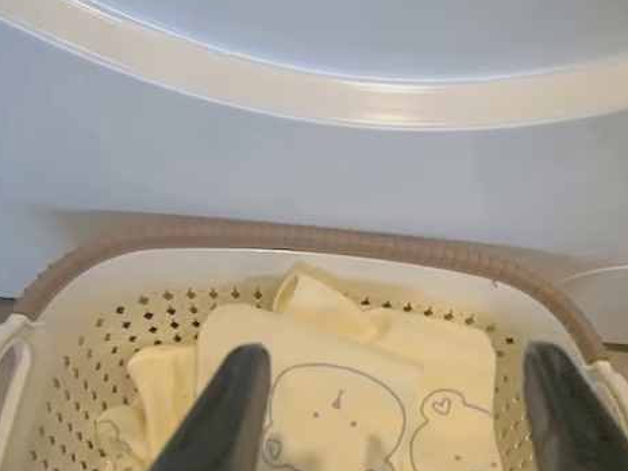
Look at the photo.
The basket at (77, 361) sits 14.1 in from the camera.
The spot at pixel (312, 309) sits 13.7 in from the camera.
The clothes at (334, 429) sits 12.6 in from the camera.
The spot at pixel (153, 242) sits 13.5 in from the camera.
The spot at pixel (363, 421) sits 12.6 in from the camera.
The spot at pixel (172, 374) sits 14.9 in from the camera.
